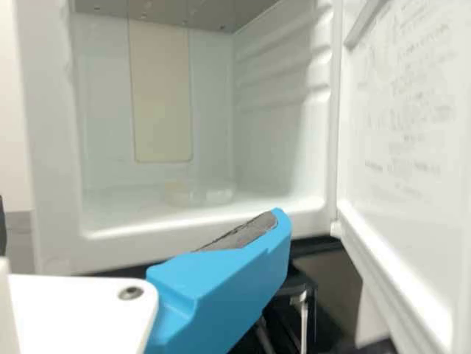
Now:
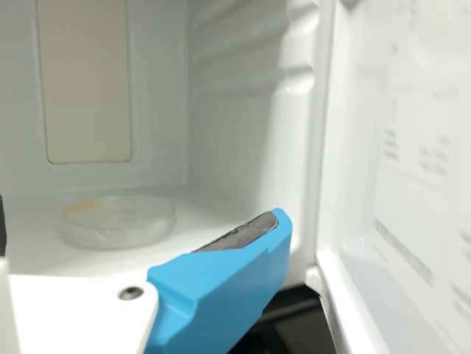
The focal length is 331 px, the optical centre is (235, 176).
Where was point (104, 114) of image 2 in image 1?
[173, 126]
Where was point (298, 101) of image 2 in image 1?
[319, 107]
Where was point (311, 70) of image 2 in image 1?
[328, 87]
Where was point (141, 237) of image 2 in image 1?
[217, 200]
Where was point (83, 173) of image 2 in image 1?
[157, 170]
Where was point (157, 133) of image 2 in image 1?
[210, 140]
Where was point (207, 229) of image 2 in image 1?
[257, 200]
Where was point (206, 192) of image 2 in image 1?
[249, 182]
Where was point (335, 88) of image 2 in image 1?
[344, 97]
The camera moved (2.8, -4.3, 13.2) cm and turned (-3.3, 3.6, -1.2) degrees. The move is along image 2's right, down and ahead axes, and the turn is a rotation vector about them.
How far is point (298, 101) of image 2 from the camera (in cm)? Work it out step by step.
Match in image 1: (319, 107)
Lens distortion: small
Corrected for the turn = (319, 107) rotated by (3.3, -3.6, 1.2) degrees = (300, 90)
Shift in y = 90 − 101 = -11 px
Pixels from centre = 90 − 176 = -86 px
Depth = (focal length × move down − pixels from centre × move ahead) ÷ shift = (331 × (-4.3) − (-86) × 13.2) ÷ (-11) = (-1423.3 − (-1135.2)) ÷ (-11) = -288.1 ÷ (-11) = 26.2 cm
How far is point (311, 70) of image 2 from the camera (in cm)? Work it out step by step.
Match in image 1: (328, 87)
Lens distortion: small
Corrected for the turn = (328, 87) rotated by (3.3, -3.6, 1.2) degrees = (309, 70)
Shift in x = 309 − 311 = -2 px, too small to triangulate
Estimated depth ≈ 24.6 cm
